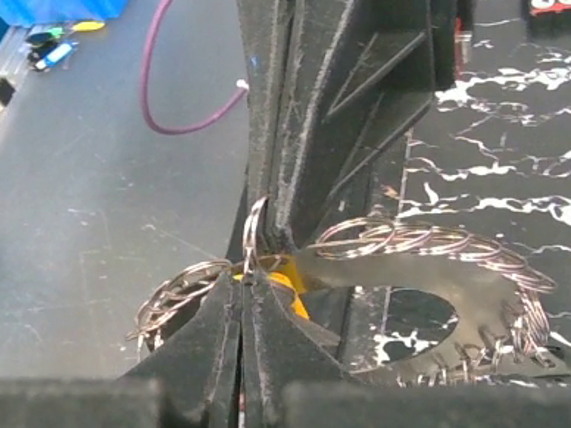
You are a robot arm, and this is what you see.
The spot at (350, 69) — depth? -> 16.3 cm
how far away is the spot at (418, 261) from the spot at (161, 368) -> 10.5 cm
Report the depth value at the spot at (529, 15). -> 58.2 cm
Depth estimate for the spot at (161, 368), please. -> 8.2 cm
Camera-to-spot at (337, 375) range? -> 8.3 cm
